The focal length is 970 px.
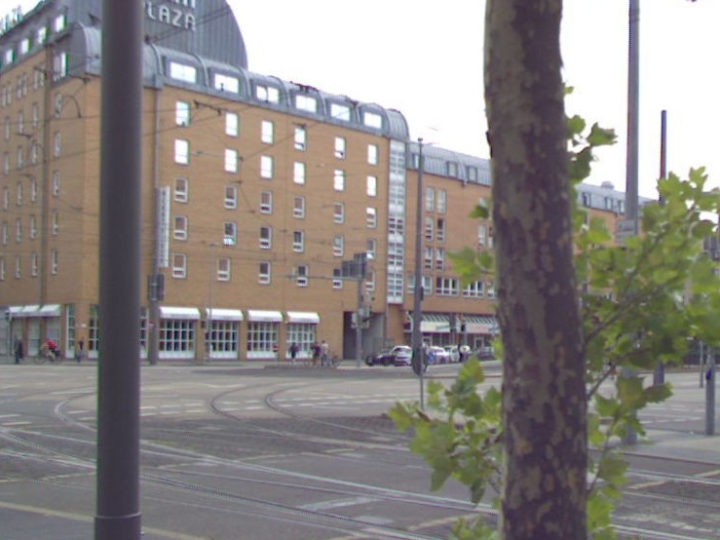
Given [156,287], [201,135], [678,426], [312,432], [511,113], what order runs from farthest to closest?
1. [201,135]
2. [156,287]
3. [678,426]
4. [312,432]
5. [511,113]

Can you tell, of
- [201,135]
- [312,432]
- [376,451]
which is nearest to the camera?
[376,451]

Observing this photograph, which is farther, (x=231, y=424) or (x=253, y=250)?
(x=253, y=250)

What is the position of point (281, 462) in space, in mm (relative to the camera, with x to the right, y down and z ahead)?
(-999, 2433, 12725)

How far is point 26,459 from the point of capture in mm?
13275

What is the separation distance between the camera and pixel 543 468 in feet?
39.6

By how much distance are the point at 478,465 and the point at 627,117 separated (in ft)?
19.4

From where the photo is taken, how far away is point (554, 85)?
3.20 meters

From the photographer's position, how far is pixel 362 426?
18.3 m

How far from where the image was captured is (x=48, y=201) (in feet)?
244

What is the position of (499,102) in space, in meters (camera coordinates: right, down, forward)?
(0.48, -0.55, 3.31)

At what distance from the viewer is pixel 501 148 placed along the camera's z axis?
3318mm

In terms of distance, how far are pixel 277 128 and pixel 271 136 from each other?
895mm

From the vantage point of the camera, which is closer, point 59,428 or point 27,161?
point 59,428

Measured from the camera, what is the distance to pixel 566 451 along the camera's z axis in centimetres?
1414

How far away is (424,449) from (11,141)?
73899 millimetres

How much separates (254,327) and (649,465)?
68081mm

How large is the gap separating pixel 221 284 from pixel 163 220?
7.15 metres

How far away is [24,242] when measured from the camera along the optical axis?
77.8 meters

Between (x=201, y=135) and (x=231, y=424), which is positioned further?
(x=201, y=135)

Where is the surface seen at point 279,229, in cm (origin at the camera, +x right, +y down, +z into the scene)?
(-638, -314, 8065)

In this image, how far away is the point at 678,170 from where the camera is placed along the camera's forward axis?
3.57 meters

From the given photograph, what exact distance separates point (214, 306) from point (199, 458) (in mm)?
63384
